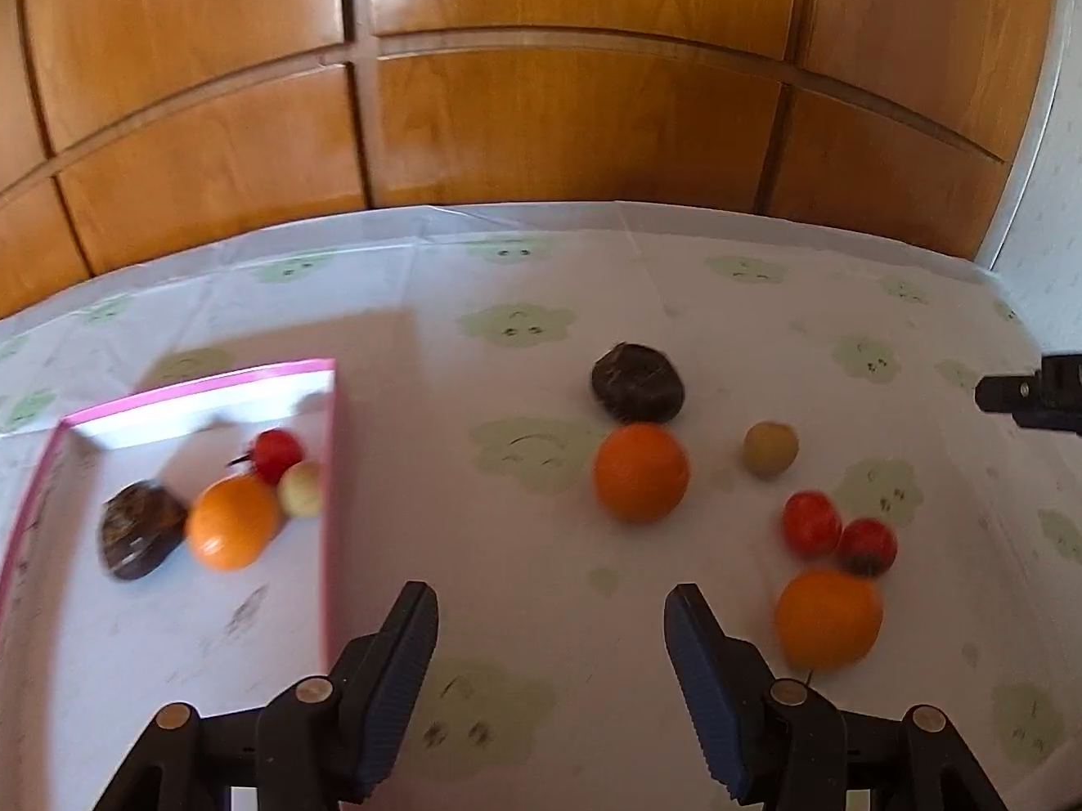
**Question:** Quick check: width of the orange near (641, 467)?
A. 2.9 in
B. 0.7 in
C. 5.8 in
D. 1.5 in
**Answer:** D

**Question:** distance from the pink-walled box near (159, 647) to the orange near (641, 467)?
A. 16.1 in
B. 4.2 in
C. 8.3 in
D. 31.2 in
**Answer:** C

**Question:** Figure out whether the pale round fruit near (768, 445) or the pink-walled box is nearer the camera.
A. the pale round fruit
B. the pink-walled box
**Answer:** B

